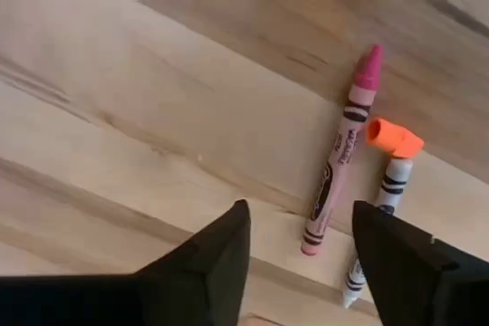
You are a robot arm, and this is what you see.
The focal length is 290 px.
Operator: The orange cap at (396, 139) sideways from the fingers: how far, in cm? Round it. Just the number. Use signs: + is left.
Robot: -3
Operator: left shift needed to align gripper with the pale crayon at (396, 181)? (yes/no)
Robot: No
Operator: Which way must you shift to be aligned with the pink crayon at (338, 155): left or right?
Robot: right
